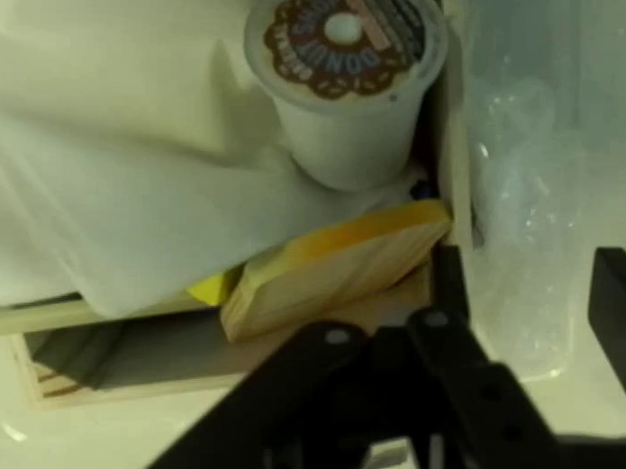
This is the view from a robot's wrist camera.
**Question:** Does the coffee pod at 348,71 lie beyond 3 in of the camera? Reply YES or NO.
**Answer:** YES

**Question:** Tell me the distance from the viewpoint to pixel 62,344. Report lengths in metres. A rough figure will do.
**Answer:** ~0.21 m

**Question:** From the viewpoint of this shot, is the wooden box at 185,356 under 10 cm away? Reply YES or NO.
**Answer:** NO

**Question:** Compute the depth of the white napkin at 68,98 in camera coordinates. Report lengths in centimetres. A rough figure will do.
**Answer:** ~16 cm

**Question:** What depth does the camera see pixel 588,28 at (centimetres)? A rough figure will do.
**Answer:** ~22 cm

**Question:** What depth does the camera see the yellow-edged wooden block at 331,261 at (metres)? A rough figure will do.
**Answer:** ~0.17 m

